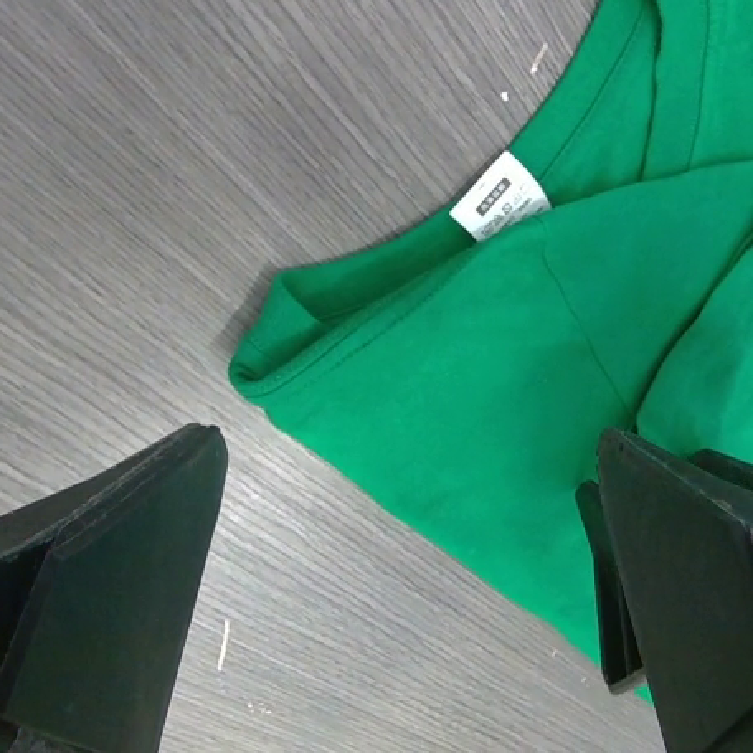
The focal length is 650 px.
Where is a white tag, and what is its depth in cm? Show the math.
Location: (506, 195)
Endpoints: (471, 235), (531, 175)
Size in pixels = sqrt((531 - 471)**2 + (235 - 175)**2) = 85 px
Physical size ~ 3.0 cm
Distance from the camera = focal length * physical size / size in pixels = 650 * 3.0 / 85 = 22.9 cm
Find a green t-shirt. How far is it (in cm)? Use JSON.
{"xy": [729, 283], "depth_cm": 27.9}
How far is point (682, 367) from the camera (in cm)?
28.6
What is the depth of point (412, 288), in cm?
22.0
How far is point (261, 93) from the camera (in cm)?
18.9
